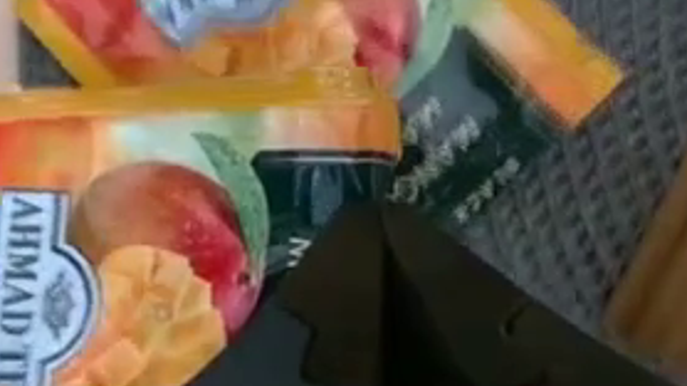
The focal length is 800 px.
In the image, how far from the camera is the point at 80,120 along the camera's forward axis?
110mm

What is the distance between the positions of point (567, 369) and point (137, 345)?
62 mm

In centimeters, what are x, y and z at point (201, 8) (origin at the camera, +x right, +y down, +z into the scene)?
(-2.2, -2.9, 12.2)

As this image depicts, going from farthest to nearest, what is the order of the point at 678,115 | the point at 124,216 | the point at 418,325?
the point at 678,115, the point at 124,216, the point at 418,325

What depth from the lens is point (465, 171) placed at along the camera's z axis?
132 mm

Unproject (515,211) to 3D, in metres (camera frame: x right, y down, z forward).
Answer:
(0.029, 0.003, 0.140)

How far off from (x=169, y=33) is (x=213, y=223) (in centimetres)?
3.2

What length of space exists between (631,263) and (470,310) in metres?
0.08

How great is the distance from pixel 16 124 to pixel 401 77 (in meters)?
0.06

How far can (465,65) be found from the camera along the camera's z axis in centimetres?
13.0

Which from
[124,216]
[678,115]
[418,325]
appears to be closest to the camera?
[418,325]

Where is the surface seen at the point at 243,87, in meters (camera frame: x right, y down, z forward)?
(-0.014, -0.015, 0.114)

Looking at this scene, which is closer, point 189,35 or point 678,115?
point 189,35

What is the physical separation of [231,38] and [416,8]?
30 mm

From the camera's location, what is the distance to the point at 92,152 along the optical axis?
0.360 ft

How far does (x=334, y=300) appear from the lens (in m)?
0.08

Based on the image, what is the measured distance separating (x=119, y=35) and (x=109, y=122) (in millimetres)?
18

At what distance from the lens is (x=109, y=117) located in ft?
0.36

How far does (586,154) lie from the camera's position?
0.14 meters

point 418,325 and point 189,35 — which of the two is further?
point 189,35

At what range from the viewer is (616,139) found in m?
0.14

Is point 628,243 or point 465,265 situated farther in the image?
point 628,243

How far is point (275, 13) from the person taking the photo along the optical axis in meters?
0.12
